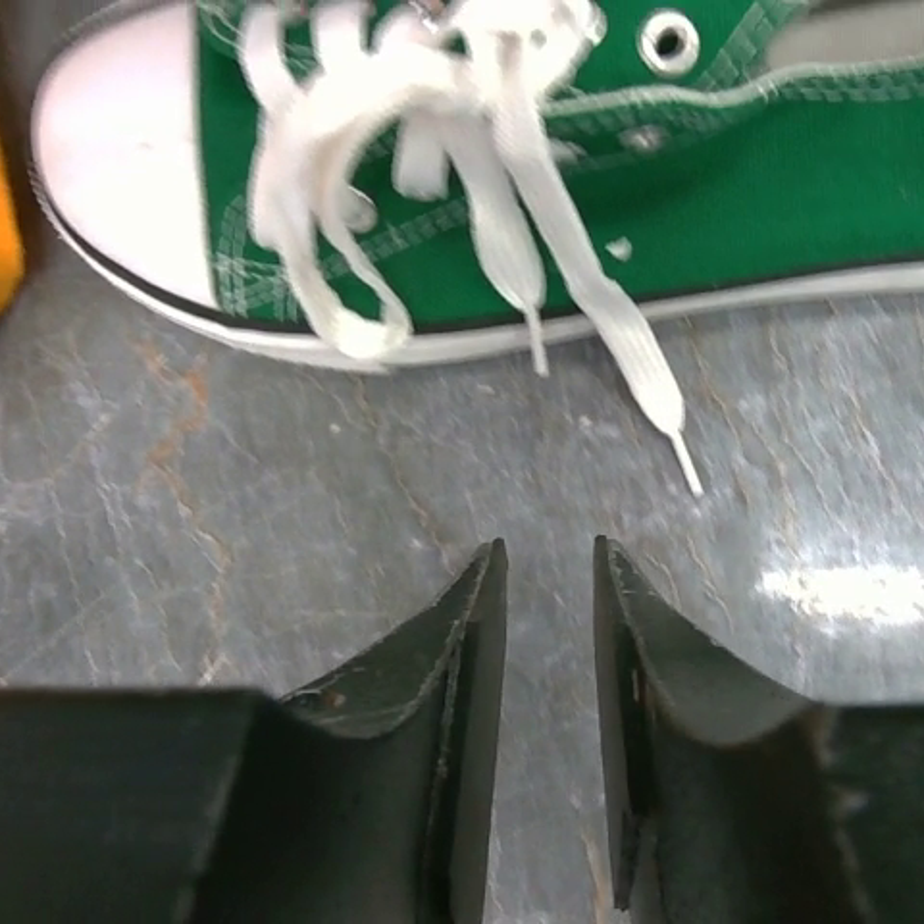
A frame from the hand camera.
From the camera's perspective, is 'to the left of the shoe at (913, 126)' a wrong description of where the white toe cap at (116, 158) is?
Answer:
no
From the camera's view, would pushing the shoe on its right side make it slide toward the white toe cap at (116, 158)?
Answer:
yes
